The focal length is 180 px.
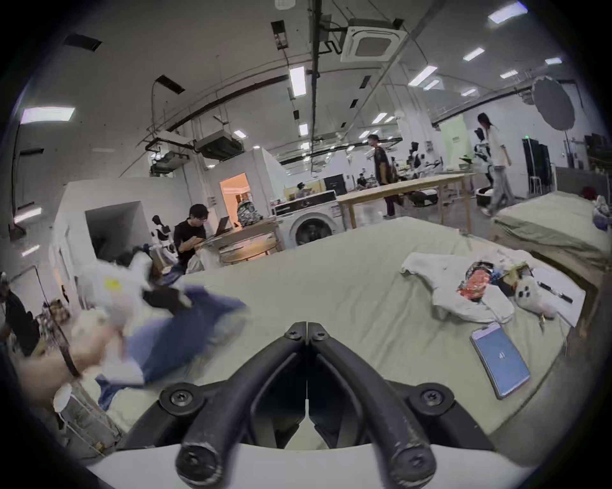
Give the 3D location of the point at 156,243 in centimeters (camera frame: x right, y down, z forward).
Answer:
(-330.0, -2.2, 312.5)

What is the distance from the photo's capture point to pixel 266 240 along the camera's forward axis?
2.08 m

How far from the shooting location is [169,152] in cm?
409.4

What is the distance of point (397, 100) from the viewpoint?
460.7cm

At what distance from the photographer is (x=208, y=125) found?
5.72 meters

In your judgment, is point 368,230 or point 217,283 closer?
point 217,283

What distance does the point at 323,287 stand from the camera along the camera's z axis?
1.921ft

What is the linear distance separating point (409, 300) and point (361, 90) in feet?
30.62

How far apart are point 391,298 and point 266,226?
1510 millimetres

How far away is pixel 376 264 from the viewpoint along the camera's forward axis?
0.61 metres

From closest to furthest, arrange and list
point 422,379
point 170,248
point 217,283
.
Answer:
point 422,379 → point 217,283 → point 170,248

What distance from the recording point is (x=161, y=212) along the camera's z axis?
4432 millimetres

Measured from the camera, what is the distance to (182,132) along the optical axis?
457.2 cm

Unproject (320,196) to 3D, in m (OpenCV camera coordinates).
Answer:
(0.129, -0.440, 1.602)

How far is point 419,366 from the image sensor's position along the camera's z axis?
0.736 ft

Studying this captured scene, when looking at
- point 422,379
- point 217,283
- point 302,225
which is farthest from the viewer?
point 302,225

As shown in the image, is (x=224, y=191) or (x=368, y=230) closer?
(x=368, y=230)

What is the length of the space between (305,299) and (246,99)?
299.56 inches

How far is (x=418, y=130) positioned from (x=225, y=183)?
24.579 ft

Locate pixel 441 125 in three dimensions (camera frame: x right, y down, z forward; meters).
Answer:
(3.825, -3.346, 3.399)

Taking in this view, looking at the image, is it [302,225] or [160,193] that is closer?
[302,225]

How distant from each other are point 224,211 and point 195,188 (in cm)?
143.5

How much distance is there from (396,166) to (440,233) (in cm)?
637.8
